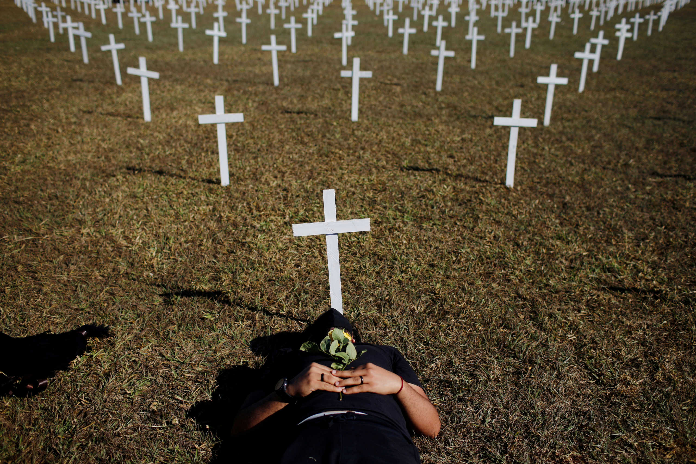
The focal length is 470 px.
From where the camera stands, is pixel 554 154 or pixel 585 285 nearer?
pixel 585 285

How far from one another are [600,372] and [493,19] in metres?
31.8

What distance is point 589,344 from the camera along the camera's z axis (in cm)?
351

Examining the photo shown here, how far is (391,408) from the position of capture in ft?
7.41

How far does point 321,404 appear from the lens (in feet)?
7.05

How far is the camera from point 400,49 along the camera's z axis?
67.1 ft

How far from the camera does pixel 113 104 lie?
412 inches

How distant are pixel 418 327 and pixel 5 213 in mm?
4842

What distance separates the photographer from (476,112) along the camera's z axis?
418 inches

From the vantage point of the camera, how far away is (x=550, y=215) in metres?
5.70

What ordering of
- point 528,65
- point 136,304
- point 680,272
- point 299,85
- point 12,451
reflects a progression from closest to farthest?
point 12,451 → point 136,304 → point 680,272 → point 299,85 → point 528,65

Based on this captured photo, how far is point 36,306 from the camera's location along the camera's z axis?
12.4ft

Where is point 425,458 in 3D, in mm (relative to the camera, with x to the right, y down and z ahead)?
(423, 1237, 2580)

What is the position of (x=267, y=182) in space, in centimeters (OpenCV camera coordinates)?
(-108, -67, 632)

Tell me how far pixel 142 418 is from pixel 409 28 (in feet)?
63.8

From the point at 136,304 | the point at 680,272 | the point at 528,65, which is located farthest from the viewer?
the point at 528,65

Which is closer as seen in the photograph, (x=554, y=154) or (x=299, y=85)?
(x=554, y=154)

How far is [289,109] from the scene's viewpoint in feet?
33.9

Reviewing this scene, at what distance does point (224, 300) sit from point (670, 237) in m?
4.85

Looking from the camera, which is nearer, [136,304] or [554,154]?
[136,304]

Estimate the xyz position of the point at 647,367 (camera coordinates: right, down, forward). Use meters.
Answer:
(2.09, 0.95, 3.29)

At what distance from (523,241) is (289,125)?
17.9ft

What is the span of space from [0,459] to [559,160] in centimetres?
784
